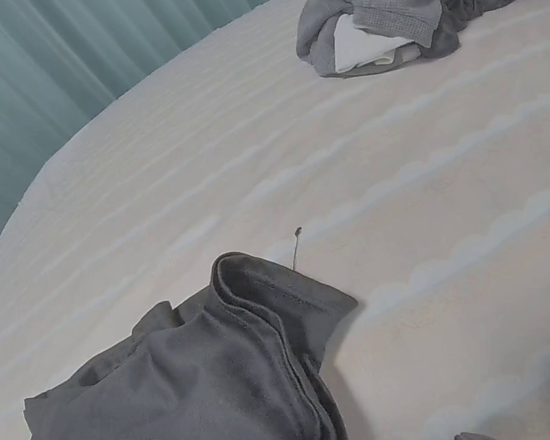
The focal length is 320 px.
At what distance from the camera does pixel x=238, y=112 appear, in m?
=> About 0.439 m.
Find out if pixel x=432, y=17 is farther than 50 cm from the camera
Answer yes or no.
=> No.
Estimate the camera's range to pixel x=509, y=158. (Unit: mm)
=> About 188 mm.
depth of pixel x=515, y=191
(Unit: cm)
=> About 17.1 cm.
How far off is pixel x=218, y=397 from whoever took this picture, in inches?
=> About 5.9 in.
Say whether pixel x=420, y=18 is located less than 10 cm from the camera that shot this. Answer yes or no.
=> No.
